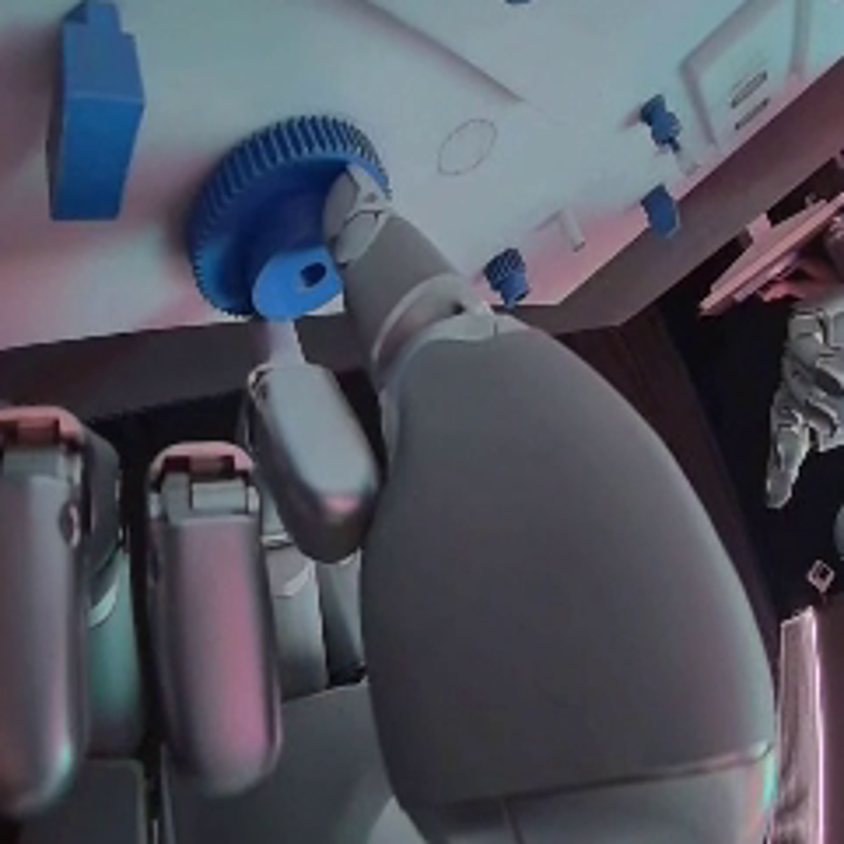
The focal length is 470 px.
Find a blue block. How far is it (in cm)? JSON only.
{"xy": [103, 106], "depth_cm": 5.5}
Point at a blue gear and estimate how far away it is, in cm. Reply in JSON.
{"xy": [271, 218], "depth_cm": 11.4}
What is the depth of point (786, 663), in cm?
185.4
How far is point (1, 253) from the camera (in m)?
0.089
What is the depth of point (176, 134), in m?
0.094
